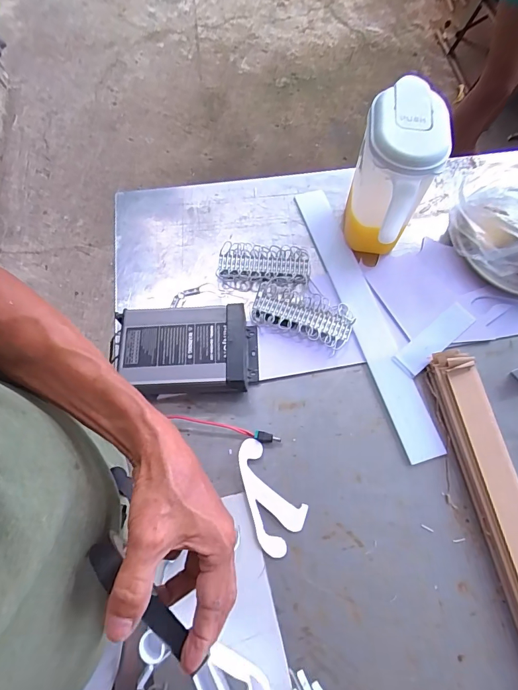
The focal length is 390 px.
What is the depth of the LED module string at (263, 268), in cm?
59.5
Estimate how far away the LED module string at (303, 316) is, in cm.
56.5
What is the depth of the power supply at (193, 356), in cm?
52.6
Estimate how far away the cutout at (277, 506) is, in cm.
47.7
